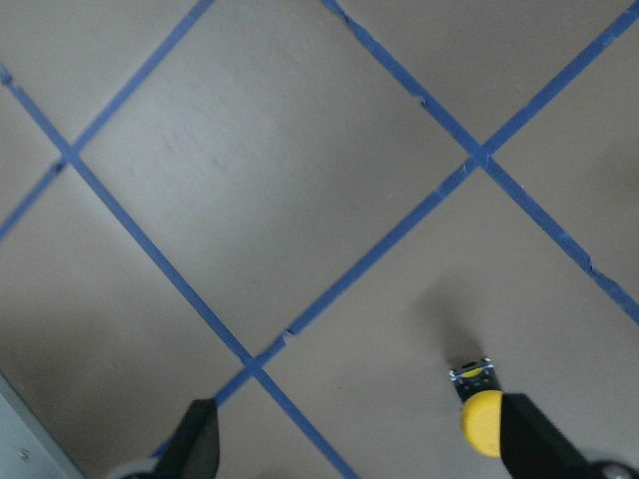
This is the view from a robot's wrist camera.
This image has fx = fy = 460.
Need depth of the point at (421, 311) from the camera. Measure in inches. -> 13.7 inches or so.
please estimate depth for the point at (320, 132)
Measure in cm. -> 35.9 centimeters.
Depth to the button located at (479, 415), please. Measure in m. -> About 0.298 meters from the camera.
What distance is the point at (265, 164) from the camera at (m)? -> Maybe 0.368 meters.
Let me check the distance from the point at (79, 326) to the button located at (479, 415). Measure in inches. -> roughly 13.1 inches
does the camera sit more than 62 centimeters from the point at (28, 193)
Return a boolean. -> False
